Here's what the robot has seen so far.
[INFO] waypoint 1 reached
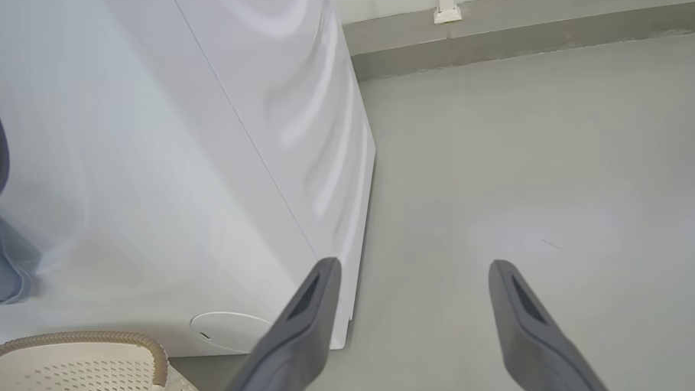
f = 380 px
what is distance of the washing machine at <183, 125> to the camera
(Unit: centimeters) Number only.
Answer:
24.3
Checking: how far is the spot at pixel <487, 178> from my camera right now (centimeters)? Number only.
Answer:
60.5
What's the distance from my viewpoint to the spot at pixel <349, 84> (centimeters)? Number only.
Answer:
59.7
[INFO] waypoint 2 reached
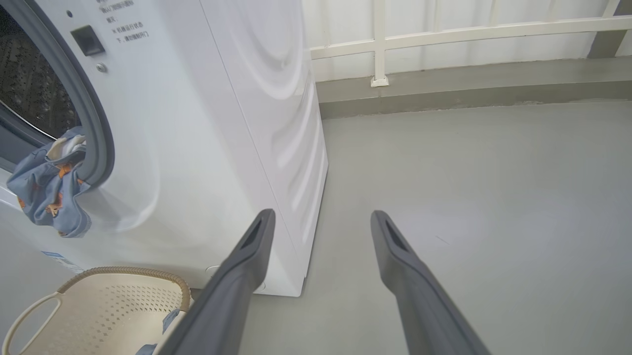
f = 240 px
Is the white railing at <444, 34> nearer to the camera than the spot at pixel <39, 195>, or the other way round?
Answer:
spot at pixel <39, 195>
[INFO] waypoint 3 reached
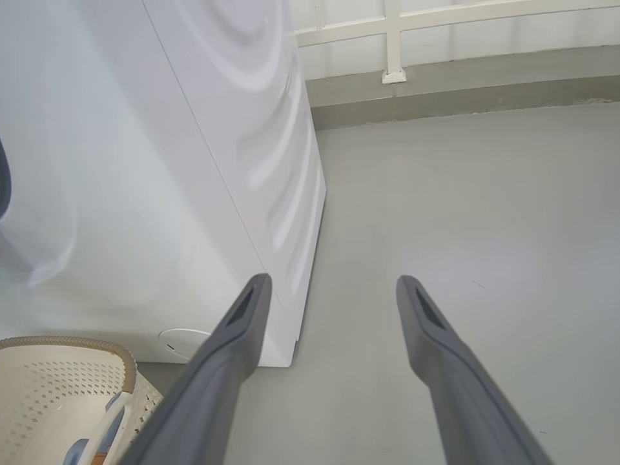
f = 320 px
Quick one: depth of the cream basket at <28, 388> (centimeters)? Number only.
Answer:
44.2
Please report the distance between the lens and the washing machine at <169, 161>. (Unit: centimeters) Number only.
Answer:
21.1
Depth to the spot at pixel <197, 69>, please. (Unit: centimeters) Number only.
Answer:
24.0
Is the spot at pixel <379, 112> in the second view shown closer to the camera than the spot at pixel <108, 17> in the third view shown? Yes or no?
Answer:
No.
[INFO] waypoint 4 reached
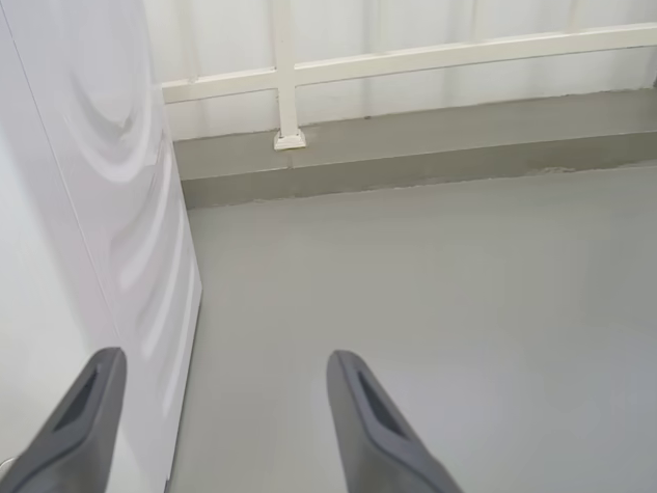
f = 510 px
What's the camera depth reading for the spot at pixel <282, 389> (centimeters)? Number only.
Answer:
66.6
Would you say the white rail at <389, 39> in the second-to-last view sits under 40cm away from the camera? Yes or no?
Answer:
No.
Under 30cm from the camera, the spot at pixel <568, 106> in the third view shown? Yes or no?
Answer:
No.
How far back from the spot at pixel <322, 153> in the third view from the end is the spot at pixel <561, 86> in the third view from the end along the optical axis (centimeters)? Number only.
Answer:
10.4
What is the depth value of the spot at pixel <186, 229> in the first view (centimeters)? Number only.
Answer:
31.0
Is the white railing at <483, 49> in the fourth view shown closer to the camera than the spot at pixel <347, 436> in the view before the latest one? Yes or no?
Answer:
No.
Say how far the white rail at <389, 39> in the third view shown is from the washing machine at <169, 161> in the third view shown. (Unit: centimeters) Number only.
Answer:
87.8
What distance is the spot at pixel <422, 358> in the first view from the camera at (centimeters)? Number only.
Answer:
42.3
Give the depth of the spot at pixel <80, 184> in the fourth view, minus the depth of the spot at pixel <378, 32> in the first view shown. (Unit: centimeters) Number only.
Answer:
-65.9
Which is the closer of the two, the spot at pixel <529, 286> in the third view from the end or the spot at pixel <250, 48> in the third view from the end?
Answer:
spot at pixel <250, 48> in the third view from the end
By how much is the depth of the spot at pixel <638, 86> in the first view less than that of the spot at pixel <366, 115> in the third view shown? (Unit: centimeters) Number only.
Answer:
24.6
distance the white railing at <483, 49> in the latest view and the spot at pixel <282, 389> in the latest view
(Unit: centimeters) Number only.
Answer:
83.2
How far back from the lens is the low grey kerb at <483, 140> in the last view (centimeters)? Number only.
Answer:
114.5
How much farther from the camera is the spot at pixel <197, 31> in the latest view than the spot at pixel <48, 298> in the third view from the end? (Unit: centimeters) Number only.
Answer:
72.2
